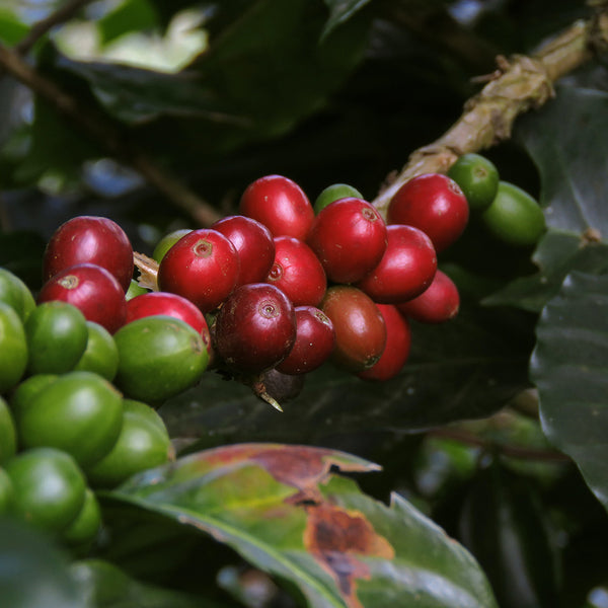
**For this image, determine the depth of the ripe coffee cherry near <254, 328>.**
170 mm

**I'm wondering whether the ripe coffee cherry near <254, 328> is less wide than 26 mm.**
yep

